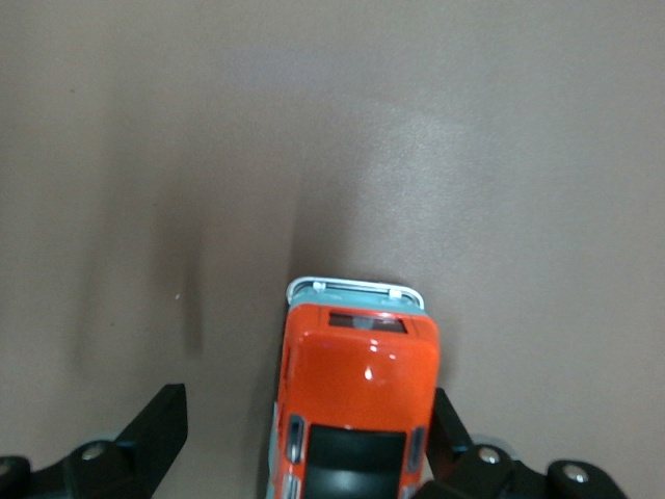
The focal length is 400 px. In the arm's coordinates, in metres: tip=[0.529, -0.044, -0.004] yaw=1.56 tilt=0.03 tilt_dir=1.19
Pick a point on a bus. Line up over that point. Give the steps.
Bus: at (355, 416)
Where the gripper would land: (308, 397)
Offset right in the image: about 0.015 m
Offset up in the image: about 0.020 m (measured in the arm's xy plane; from this camera angle, the point appears below the landing spot)
Image right, in the arm's axes = (cos(yaw), sin(yaw)) = (cos(1.56), sin(1.56)) = (0.011, 1.000)
Image up, in the arm's axes = (-sin(yaw), cos(yaw)) = (-1.000, 0.011)
Move = offset right * image right + offset up * image up = 0.015 * (0.011, 1.000) + 0.020 * (-1.000, 0.011) = (-0.020, 0.015) m
Target = tip + move = (0.529, -0.044) + (-0.020, 0.015) = (0.509, -0.029) m
Length of the move = sqrt((-0.020)^2 + 0.015^2) = 0.025 m
Lined up to begin with (within 0.02 m)? 0.025 >= 0.02, so no
